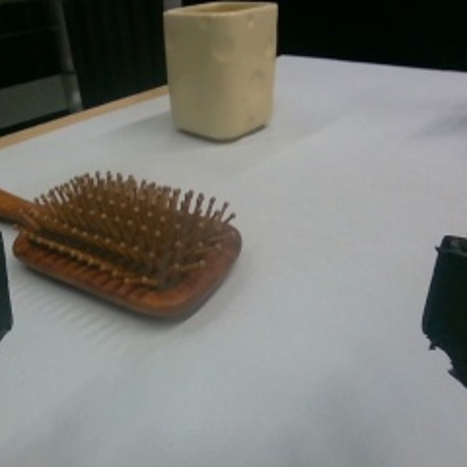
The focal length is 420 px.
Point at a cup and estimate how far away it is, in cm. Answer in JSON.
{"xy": [220, 34], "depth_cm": 34.6}
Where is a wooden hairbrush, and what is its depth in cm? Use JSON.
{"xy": [129, 238], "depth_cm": 22.2}
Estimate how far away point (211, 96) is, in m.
0.378
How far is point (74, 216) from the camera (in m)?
0.241
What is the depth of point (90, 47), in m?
1.825
